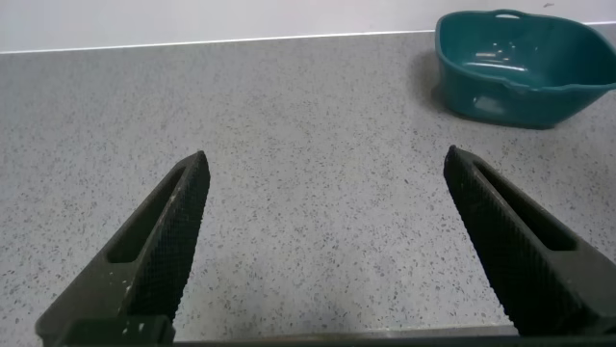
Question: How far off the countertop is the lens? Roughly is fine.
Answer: Roughly 11 inches.

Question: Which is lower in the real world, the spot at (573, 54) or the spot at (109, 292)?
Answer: The spot at (573, 54).

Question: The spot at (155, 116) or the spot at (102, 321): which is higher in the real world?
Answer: The spot at (102, 321).

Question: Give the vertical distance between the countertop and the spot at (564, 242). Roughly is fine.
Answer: Roughly 8 inches.

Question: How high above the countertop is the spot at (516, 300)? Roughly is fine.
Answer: Roughly 8 inches.

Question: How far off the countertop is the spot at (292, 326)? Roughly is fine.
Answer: Roughly 0 inches.

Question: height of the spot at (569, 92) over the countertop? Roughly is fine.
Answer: Roughly 3 inches.

